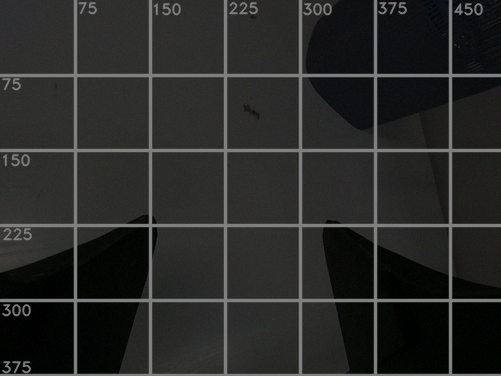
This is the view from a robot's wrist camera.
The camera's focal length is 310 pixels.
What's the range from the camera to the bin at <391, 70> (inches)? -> 17.6
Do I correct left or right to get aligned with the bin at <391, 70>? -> right
